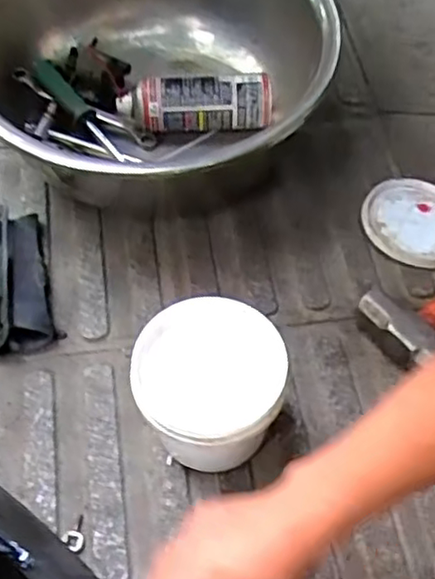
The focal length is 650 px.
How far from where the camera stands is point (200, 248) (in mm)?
734

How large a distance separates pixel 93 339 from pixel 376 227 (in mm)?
344

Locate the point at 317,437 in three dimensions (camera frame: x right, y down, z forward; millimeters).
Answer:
(97, 144, 621)

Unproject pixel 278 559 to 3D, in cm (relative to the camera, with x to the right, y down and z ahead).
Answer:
(4.0, 17.6, 41.2)

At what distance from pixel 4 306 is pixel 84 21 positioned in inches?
15.99

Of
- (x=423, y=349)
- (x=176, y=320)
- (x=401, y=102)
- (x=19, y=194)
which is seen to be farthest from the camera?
(x=401, y=102)

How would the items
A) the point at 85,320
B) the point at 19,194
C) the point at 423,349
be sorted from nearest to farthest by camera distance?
the point at 423,349 < the point at 85,320 < the point at 19,194

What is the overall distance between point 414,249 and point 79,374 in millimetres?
399

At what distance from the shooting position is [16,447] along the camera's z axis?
60.8 cm

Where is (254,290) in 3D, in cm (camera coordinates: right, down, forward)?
(4.1, 0.1, 71.1)

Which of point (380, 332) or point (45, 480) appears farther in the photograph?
point (380, 332)

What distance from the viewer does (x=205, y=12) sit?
34.48 inches

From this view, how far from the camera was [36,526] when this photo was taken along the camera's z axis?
473 millimetres

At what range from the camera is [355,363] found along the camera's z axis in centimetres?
66.7

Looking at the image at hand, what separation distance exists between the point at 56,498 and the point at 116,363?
14.7 centimetres

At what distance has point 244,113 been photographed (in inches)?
31.26

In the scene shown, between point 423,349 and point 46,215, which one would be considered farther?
point 46,215

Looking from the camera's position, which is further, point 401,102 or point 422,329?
point 401,102

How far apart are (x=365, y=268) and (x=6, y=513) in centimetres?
45.9

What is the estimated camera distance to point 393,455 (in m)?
0.38

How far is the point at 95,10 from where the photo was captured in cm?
84.5

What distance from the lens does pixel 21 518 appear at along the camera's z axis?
463mm

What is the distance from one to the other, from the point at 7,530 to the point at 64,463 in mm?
158
